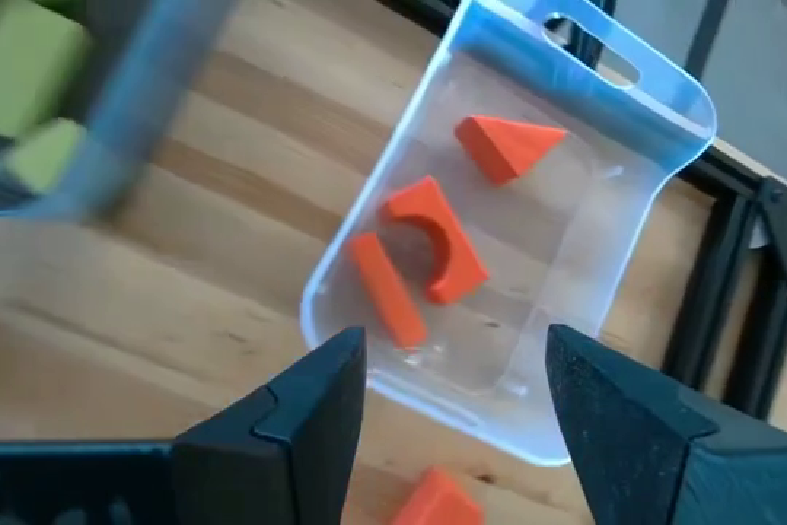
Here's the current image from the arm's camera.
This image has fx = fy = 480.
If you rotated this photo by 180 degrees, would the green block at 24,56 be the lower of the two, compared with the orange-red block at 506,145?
yes
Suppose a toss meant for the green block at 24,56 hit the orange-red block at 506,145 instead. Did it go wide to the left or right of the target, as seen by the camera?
right
